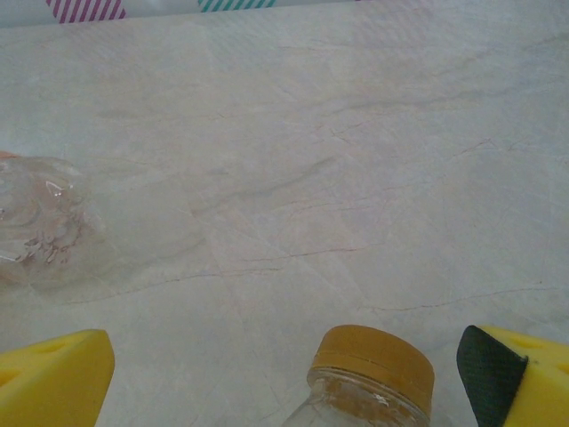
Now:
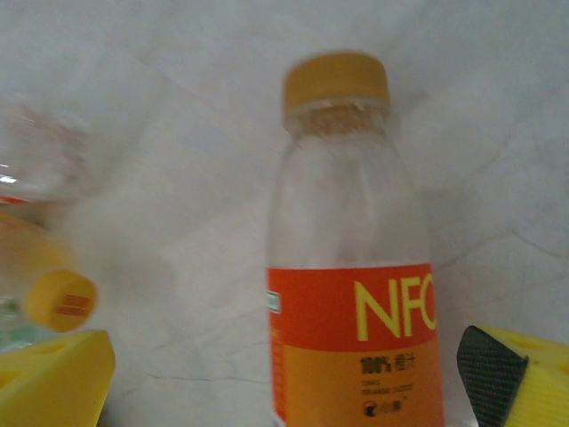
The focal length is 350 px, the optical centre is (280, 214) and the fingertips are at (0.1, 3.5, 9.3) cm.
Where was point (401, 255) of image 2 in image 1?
out of view
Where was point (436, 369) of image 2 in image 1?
out of view
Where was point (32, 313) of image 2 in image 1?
out of view
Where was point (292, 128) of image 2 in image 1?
[314, 383]
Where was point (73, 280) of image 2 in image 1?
out of view
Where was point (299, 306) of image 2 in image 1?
out of view
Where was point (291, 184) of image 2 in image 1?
out of view
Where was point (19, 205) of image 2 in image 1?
out of view
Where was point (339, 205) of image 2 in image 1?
out of view
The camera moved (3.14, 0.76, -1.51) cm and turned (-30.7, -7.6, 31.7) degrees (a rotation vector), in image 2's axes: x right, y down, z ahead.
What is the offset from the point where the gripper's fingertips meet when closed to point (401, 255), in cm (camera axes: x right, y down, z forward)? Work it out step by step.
In image 1: out of view, so can't triangulate
Depth by eye ≈ 10.4 cm
Right of the camera = (x − centre x) × depth ÷ focal length = (401 − 280) × 10.4 ÷ 350 = 3.6 cm
Down from the camera = (y − centre y) × depth ÷ focal length = (255 − 214) × 10.4 ÷ 350 = 1.2 cm
From the fingertips = (right, down, depth) − fingertips = (3.6, 1.2, 10.4) − (0.1, 3.5, 9.3) = (3.5, -2.3, 1.1) cm
Between the fingers? no
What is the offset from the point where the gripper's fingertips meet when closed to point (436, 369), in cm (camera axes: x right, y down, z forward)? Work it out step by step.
In image 1: out of view, so can't triangulate
Depth by eye ≈ 10.5 cm
Right of the camera = (x − centre x) × depth ÷ focal length = (436 − 280) × 10.5 ÷ 350 = 4.7 cm
Down from the camera = (y − centre y) × depth ÷ focal length = (369 − 214) × 10.5 ÷ 350 = 4.7 cm
From the fingertips = (right, down, depth) − fingertips = (4.7, 4.7, 10.5) − (0.1, 3.5, 9.3) = (4.6, 1.2, 1.2) cm
Between the fingers? maybe
